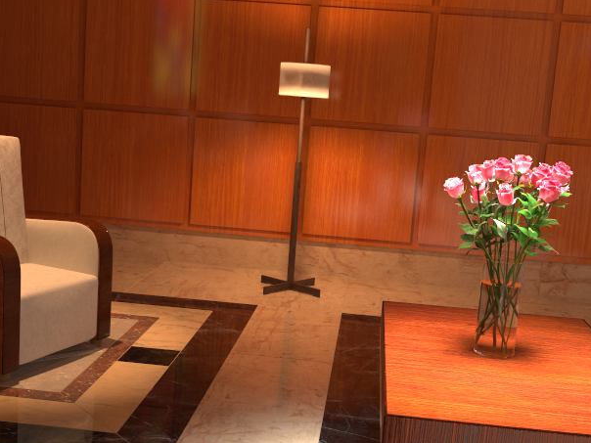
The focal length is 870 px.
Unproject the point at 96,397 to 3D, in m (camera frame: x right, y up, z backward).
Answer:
(-0.80, -0.71, -3.47)

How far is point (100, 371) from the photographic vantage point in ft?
12.4

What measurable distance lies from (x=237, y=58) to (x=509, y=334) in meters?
3.85

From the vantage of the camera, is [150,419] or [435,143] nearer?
[150,419]

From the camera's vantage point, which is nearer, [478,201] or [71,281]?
[478,201]

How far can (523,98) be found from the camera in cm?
579

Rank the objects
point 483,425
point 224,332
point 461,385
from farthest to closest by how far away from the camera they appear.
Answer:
1. point 224,332
2. point 461,385
3. point 483,425

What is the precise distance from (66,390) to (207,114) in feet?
9.55

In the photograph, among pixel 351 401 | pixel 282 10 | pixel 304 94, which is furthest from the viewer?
pixel 282 10

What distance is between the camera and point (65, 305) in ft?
12.5

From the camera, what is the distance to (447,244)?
5.98 metres

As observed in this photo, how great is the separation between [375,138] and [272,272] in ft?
3.87

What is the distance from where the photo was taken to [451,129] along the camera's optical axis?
589 cm

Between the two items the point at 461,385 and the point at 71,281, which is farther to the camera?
the point at 71,281

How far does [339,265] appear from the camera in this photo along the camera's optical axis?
6.13 metres

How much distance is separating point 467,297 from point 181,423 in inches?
116

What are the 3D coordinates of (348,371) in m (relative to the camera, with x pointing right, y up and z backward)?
(0.25, -0.70, -4.03)

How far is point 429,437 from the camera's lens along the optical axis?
2022 millimetres

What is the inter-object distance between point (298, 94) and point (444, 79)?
1.25 meters

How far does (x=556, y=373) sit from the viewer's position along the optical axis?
2.44 m

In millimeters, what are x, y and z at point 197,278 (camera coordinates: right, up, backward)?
(-653, -377, -5756)

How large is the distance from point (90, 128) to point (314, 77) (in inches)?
73.8

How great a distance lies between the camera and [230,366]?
3.98 metres
